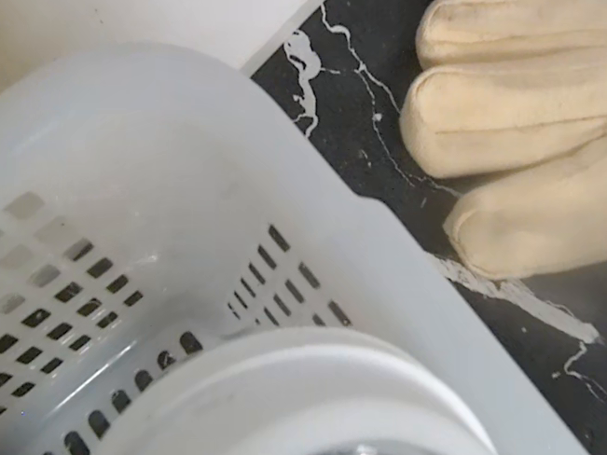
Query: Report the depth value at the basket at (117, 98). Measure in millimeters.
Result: The camera is 124mm from the basket at (117, 98).
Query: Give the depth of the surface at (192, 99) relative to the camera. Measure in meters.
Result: Its depth is about 0.128m.
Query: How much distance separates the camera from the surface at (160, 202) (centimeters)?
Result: 15.6cm.
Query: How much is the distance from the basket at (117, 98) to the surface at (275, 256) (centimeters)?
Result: Just about 4.8cm.
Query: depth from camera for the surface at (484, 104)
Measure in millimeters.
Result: Somewhere near 227mm.
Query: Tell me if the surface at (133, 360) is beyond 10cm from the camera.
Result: yes
